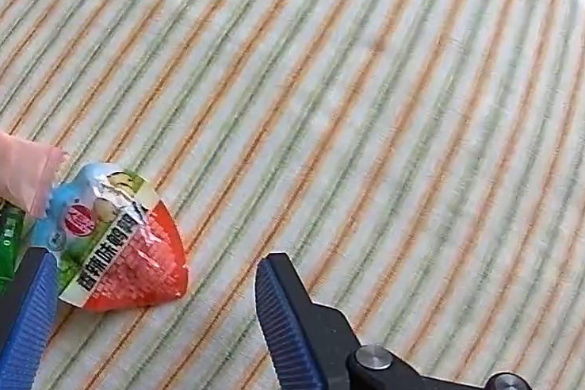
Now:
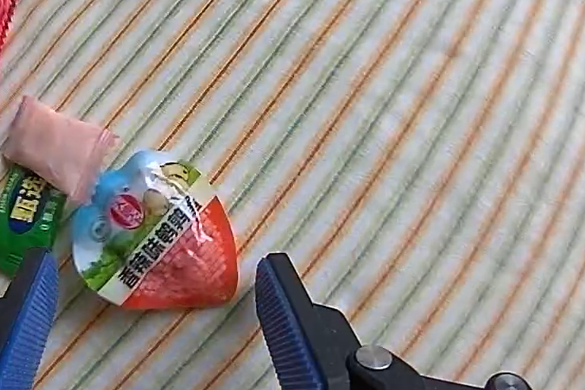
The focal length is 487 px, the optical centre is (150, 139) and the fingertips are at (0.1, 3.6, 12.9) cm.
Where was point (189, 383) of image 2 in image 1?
[154, 377]
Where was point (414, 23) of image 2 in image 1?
[339, 22]
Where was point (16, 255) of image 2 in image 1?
out of view
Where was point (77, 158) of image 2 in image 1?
[31, 176]
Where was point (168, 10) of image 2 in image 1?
[107, 31]
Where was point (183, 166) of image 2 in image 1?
[128, 175]
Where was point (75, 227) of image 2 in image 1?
[34, 239]
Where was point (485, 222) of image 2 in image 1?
[422, 202]
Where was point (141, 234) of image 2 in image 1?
[94, 240]
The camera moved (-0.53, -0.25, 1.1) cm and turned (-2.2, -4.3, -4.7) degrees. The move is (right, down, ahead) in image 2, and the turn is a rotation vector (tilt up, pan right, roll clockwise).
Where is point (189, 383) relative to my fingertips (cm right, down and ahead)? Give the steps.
Match in image 1: (154, 377)
Lens distortion: large, but it has little effect on this depth
Without the rotation = (154, 377) rotated by (2.2, 4.3, 4.7) degrees = (172, 356)
Disparity in y = 356 - 383 = -27 px
Pixels from centre = 356 - 139 = 217 px
Depth = (focal length * move down - pixels from centre * move ahead) / disparity = (487 * (-0.25) - 217 * 1.1) / (-27) = (-121.75 - 238.7) / (-27) = -360.45 / (-27) = 13.3 cm
Right of the camera ≈ 1.2 cm
Down from the camera ≈ 7.3 cm
From the fingertips = (right, down, depth) - fingertips = (1.2, 7.3, 13.3) - (0.1, 3.6, 12.9) = (1.1, 3.7, 0.4) cm
Would closing now pinch that exact spot? no
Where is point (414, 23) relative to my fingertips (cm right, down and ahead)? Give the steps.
Match in image 1: (339, 22)
Lens distortion: too large to triangulate
Depth ≈ 13.8 cm
Right of the camera ≈ 8.5 cm
Down from the camera ≈ -3.8 cm
From the fingertips = (right, down, depth) - fingertips = (8.5, -3.8, 13.8) - (0.1, 3.6, 12.9) = (8.4, -7.4, 0.9) cm
Would closing now pinch that exact spot? no
